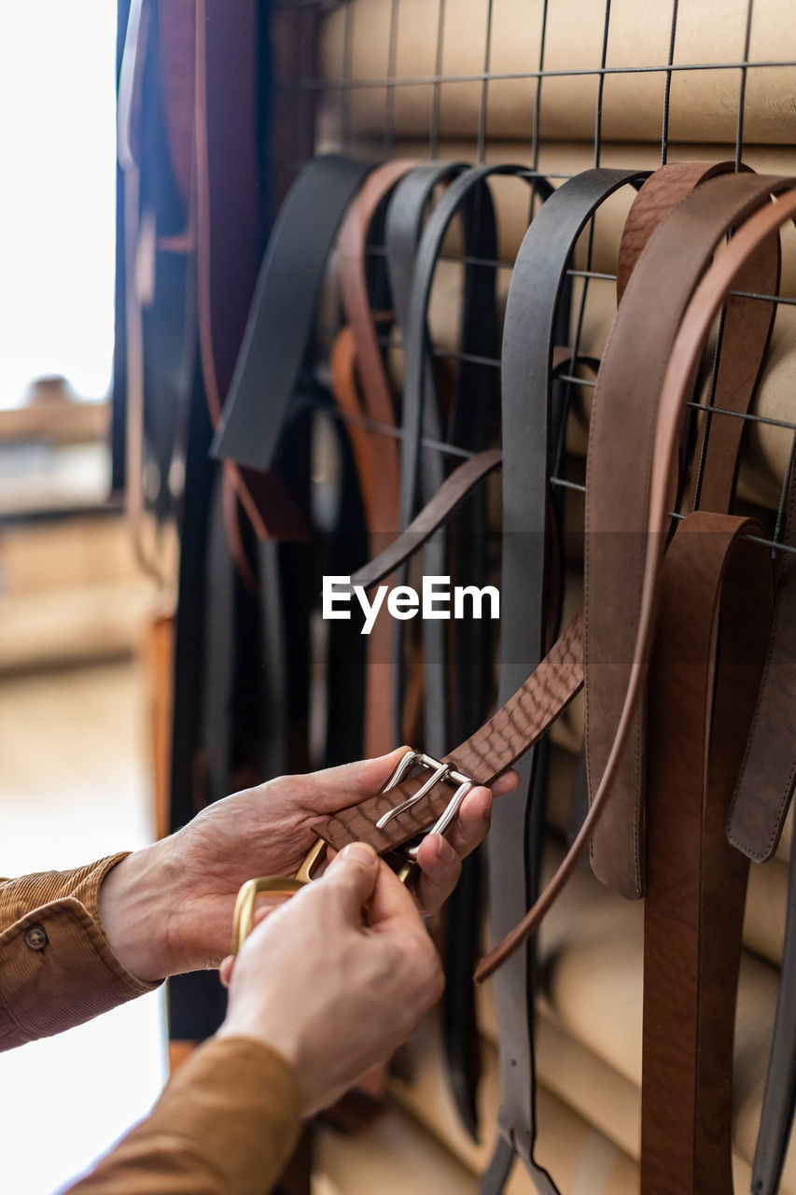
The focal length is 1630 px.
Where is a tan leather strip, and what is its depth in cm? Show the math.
Position in the image: (638, 485)
Edges: (596, 874), (698, 187)
Span in the image = sqrt((698 - 596)^2 + (874 - 187)^2) = 695 px
Physical span: about 28.1 cm
Depth = focal length * physical span / span in the image = 1630 * 28.1 / 695 = 65.9 cm
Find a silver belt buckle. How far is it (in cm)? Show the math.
Position in the image: (421, 793)
Edges: (399, 876), (438, 759)
Span in the image = sqrt((438 - 399)^2 + (876 - 759)^2) = 123 px
Physical span: about 5.4 cm
Depth = focal length * physical span / span in the image = 1630 * 5.4 / 123 = 71.6 cm
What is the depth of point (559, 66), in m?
0.881
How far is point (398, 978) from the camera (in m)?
0.635
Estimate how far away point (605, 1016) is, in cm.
87.6
